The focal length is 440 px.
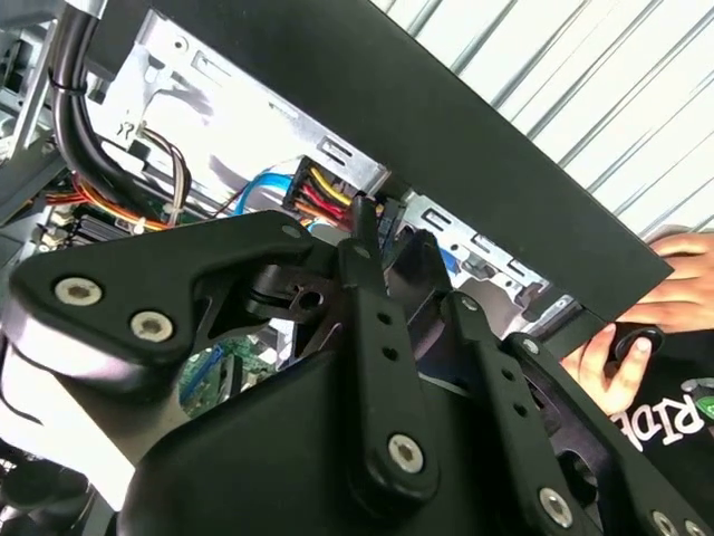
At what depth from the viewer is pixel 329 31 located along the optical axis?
0.409ft

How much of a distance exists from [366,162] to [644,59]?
10.89 inches

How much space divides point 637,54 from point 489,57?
10.6 centimetres

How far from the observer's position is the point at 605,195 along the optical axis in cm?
37.1

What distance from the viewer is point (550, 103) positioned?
1.058ft

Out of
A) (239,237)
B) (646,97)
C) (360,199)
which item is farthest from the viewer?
(646,97)

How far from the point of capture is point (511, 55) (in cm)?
30.1

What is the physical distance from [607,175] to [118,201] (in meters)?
0.358

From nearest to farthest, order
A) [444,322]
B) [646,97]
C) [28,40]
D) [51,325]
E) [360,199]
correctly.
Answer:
[51,325], [444,322], [360,199], [28,40], [646,97]

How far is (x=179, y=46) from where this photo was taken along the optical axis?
0.408 ft

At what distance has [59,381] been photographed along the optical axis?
0.066 meters

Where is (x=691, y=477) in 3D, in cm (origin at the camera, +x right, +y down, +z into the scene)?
(36.5, 23.0, 47.6)

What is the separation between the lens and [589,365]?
42.6cm

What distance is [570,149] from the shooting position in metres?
0.345

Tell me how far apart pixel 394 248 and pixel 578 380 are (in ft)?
1.203

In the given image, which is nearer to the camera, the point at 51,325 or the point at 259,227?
the point at 51,325

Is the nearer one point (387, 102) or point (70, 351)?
point (70, 351)

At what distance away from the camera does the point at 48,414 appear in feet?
0.229

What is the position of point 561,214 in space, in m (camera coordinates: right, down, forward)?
(0.078, -0.019, 0.166)

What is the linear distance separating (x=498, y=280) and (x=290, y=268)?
4.78 inches

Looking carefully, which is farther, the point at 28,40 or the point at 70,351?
the point at 28,40

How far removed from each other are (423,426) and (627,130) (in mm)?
358

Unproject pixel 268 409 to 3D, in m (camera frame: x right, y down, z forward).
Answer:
(-0.014, 0.023, 0.070)
